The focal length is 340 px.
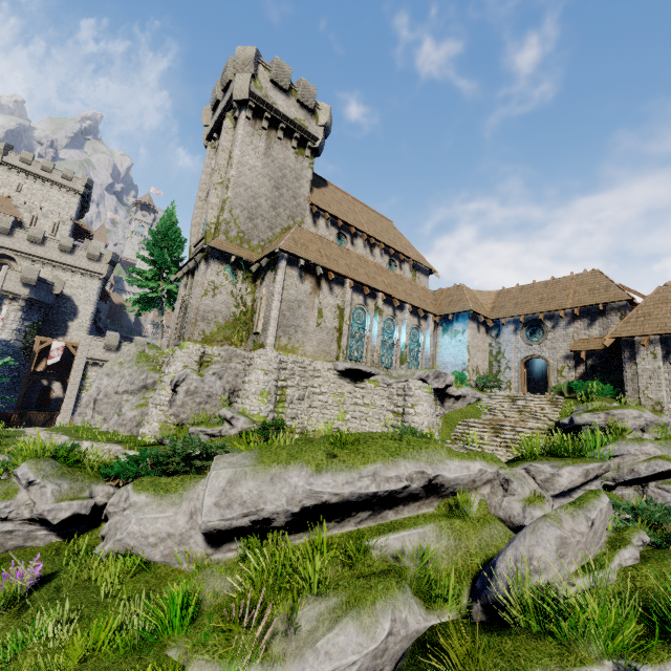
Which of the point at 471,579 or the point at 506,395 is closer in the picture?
the point at 471,579

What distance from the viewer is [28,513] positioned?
7719mm

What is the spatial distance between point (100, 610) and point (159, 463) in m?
3.77

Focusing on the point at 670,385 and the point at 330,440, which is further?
the point at 670,385

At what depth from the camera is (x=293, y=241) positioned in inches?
795

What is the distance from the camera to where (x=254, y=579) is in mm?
6289

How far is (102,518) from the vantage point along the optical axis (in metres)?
8.70

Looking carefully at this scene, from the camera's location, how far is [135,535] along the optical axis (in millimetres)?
7543

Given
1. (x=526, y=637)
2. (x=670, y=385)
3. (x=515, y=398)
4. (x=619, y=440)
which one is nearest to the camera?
(x=526, y=637)

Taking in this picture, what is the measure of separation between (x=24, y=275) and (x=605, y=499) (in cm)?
5163

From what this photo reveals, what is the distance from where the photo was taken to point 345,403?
19.2m

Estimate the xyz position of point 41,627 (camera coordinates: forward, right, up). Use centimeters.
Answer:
(536, -470, -466)

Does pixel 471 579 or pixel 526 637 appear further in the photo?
pixel 471 579

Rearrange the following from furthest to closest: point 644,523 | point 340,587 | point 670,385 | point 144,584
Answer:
point 670,385, point 644,523, point 144,584, point 340,587

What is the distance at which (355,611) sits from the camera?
5.48 m

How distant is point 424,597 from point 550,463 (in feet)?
14.1

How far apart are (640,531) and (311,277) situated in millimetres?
17513

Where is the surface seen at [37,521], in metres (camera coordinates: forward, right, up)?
(7.87, -6.99, -4.36)

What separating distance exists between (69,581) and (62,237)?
1988 inches

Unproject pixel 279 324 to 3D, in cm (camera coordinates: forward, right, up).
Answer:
(1881, -315, 62)

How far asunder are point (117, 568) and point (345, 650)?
4.92 m

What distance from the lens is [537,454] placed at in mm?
8727

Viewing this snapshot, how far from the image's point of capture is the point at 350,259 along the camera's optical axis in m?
24.0
